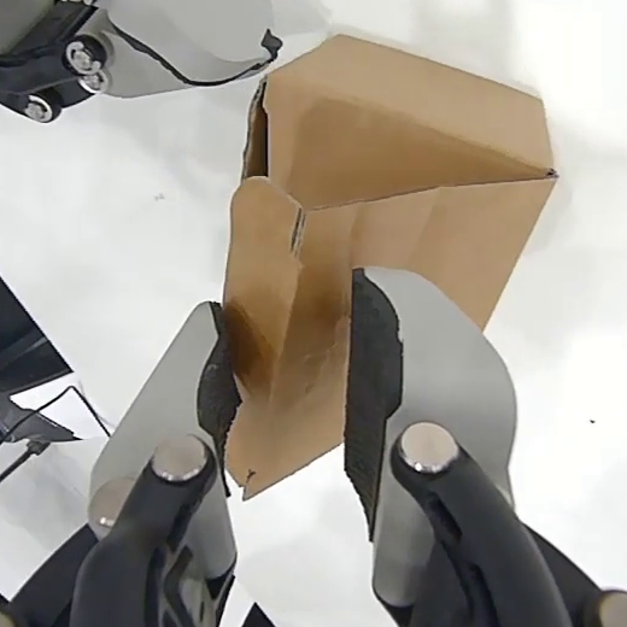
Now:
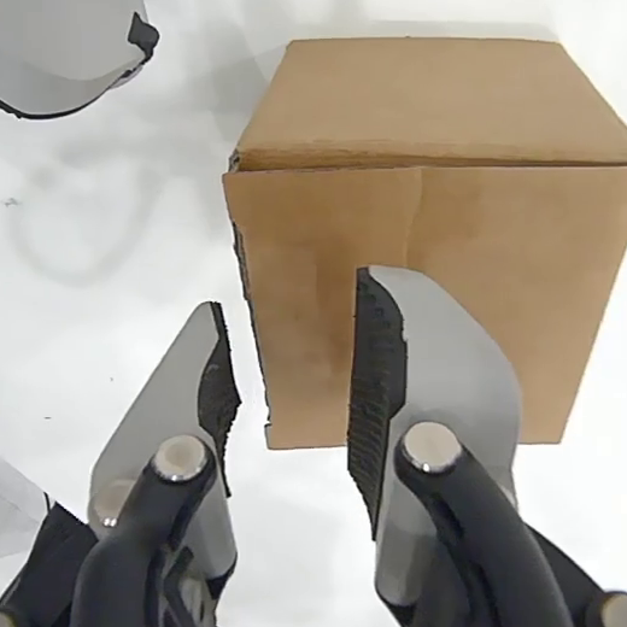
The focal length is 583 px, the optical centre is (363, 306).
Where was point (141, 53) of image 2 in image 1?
[268, 54]
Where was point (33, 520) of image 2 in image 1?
hidden
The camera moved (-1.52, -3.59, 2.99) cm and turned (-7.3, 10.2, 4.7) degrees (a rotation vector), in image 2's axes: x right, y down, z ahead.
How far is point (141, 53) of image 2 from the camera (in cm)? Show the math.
In image 1: (268, 54)
Lens distortion: small
With the camera's turn undone = (268, 54) rotated by (7.3, -10.2, -4.7) degrees = (120, -42)
Disparity in y = -42 − 53 = -95 px
Pixels from centre = -42 − 306 = -348 px
Depth = (focal length × move down − pixels from centre × move ahead) ÷ disparity = (583 × (-3.59) − (-348) × 2.99) ÷ (-95) = (-2092.97 − (-1040.52)) ÷ (-95) = -1052.45 ÷ (-95) = 11.1 cm
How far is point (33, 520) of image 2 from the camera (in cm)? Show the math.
In image 1: hidden, so can't triangulate
Estimated depth ≈ 167.5 cm
